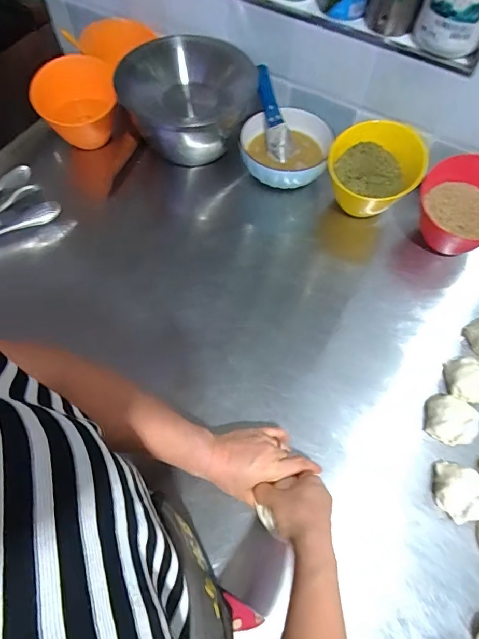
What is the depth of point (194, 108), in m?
0.73
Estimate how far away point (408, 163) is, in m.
0.69
